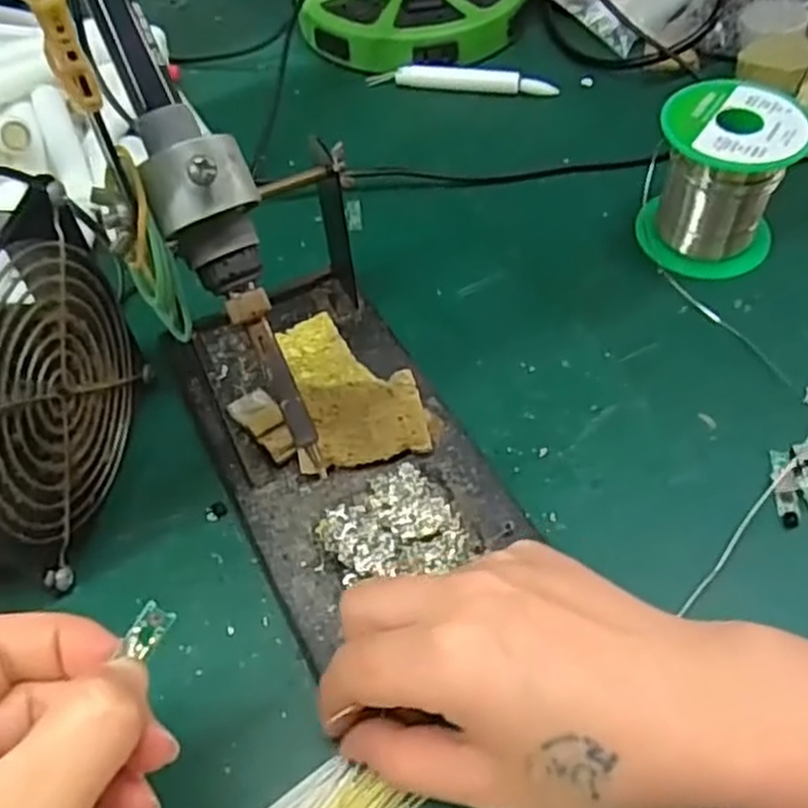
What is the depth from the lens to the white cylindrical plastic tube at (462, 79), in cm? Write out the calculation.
Opposite edges: (368, 77), (559, 89)
Real size across the line of sight ≈ 12.5 cm
Size in the image = √((559 - 368)² + (89 - 77)²) = 191 px
Focal length ≈ 780 px
Depth = focal length · real size / size in the image = 780 · 12.5 / 191 = 51.0 cm
